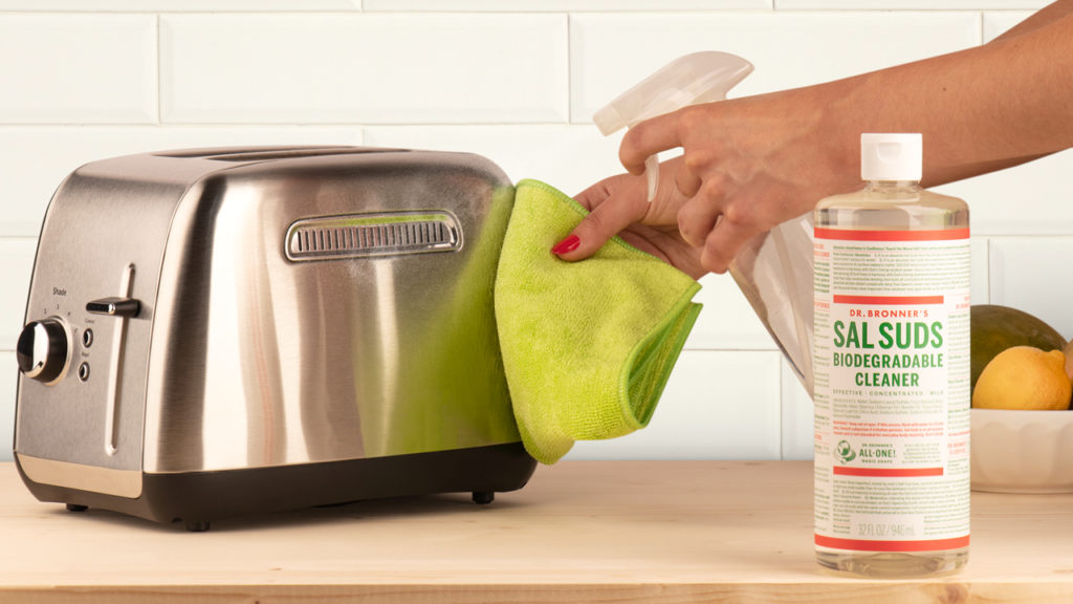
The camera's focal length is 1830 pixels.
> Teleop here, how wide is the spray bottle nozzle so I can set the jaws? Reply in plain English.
Width-wise, the spray bottle nozzle comes in at 25 millimetres.
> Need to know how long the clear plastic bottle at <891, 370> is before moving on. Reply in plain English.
The estimate for the length of the clear plastic bottle at <891, 370> is 211 millimetres.
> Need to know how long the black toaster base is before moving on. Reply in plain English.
In real life, the black toaster base is about 280 millimetres long.
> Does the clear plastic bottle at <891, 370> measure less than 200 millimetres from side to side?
yes
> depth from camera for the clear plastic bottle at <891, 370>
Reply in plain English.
The distance between the lens and the clear plastic bottle at <891, 370> is 872 millimetres.
